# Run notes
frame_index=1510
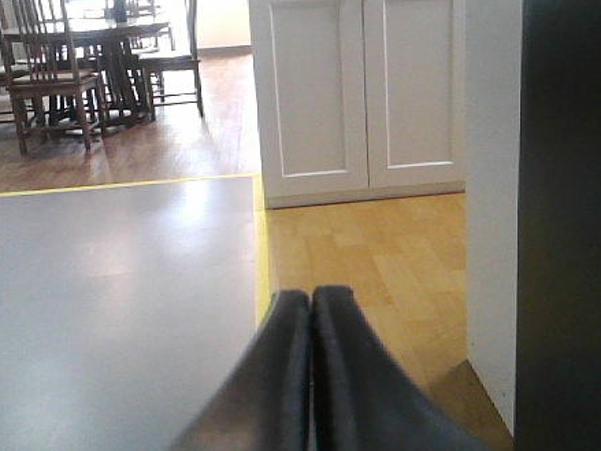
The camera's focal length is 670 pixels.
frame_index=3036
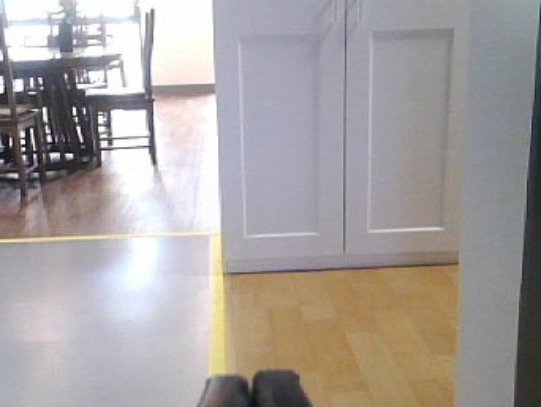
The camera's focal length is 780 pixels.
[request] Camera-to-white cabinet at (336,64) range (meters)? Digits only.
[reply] 2.4
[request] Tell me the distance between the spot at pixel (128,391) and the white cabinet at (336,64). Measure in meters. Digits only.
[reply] 1.2
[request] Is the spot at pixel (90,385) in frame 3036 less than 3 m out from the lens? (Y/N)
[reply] Y
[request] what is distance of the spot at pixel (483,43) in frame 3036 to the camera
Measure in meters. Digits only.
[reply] 1.4
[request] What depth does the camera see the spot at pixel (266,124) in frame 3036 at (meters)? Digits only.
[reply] 2.5
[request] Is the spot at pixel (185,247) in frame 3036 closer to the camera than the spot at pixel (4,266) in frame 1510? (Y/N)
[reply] N
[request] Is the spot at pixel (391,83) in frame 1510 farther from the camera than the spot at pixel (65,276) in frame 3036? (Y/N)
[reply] N
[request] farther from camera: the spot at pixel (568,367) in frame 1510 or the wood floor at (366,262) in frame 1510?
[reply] wood floor at (366,262) in frame 1510
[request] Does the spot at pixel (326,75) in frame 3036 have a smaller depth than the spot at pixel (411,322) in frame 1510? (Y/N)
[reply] N
